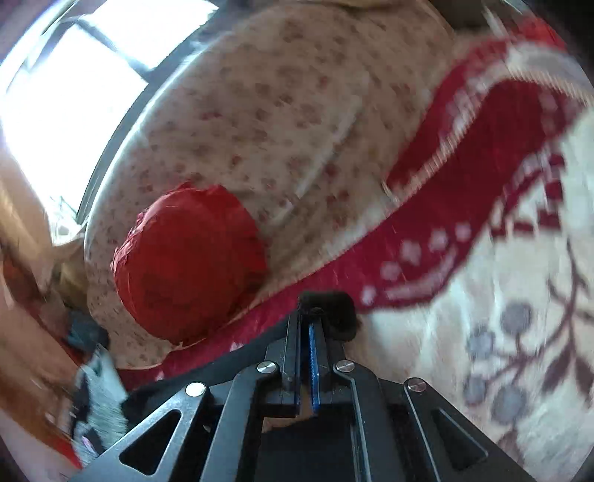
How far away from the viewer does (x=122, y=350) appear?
0.626 metres

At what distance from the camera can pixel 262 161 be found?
1.417ft

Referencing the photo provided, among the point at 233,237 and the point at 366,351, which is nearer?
the point at 366,351

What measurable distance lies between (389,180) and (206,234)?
32.8 centimetres

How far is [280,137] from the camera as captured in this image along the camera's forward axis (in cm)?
41.7

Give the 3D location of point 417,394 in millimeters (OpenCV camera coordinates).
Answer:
(40, 45, 60)

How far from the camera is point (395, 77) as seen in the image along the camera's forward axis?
0.314m

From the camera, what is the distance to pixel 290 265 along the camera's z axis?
0.441 meters

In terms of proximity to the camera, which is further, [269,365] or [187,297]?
[187,297]

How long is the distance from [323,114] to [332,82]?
0.280 feet

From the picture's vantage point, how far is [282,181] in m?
0.420

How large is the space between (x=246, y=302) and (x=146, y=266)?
229 mm

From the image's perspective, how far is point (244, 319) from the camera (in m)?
0.334

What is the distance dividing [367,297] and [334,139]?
310 millimetres

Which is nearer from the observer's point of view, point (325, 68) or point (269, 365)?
point (269, 365)

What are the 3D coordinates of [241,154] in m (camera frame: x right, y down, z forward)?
(-0.123, -0.236, 0.446)

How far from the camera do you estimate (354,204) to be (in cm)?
40.7

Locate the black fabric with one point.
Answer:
(334, 310)
